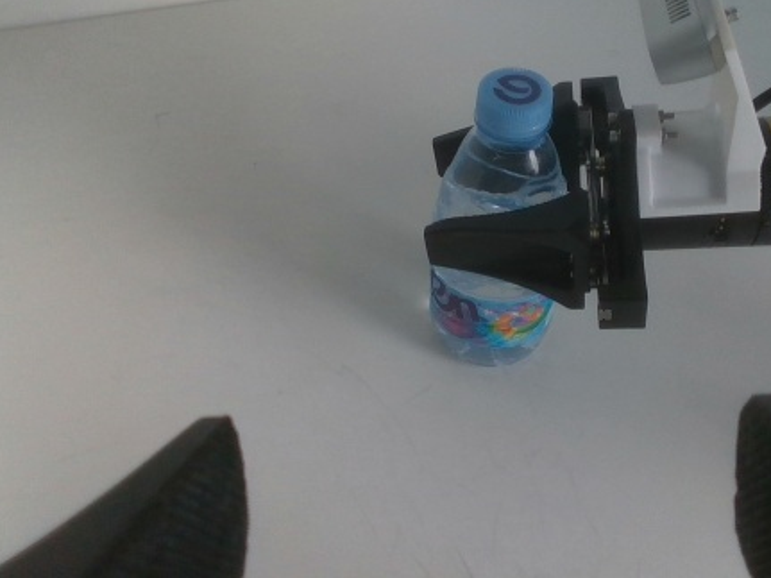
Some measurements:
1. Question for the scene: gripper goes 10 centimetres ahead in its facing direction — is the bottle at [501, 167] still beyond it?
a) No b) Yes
b
